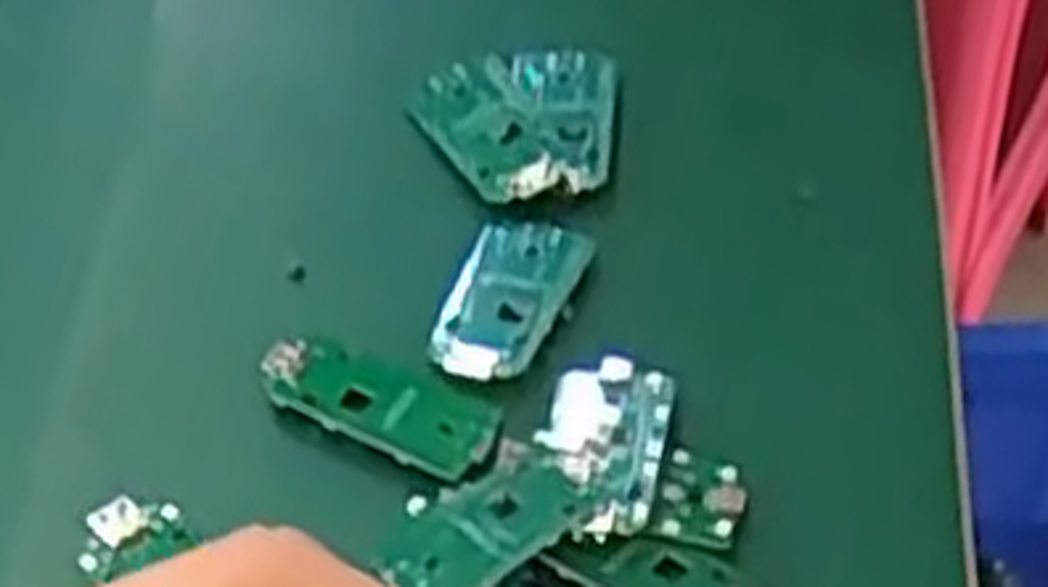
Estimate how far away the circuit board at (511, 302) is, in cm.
53.9
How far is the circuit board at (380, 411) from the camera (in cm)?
51.7
